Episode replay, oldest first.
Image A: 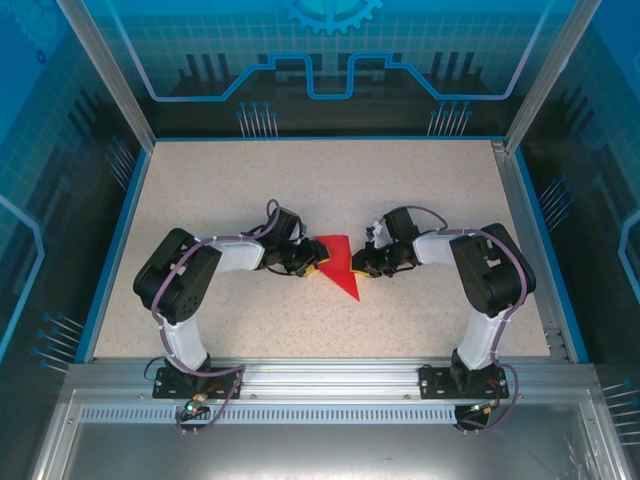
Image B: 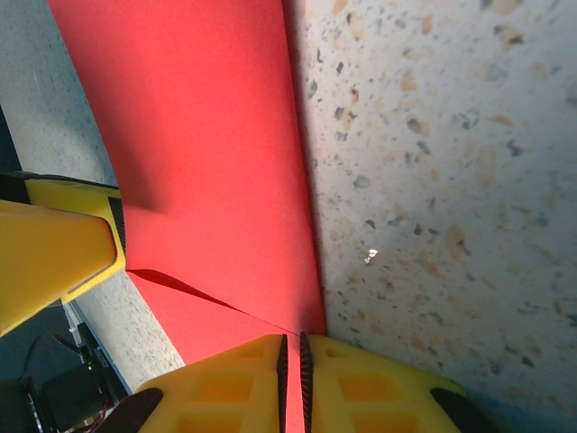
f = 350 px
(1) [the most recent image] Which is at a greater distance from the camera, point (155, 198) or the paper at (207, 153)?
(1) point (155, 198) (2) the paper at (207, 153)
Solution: (1) point (155, 198)
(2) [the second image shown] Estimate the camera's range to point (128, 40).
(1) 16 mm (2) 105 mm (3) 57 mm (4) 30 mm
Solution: (2) 105 mm
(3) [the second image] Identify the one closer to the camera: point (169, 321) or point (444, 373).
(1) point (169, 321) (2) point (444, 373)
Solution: (2) point (444, 373)
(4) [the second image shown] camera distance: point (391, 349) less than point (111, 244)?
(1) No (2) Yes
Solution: (2) Yes
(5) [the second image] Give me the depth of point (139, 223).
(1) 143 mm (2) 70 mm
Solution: (1) 143 mm
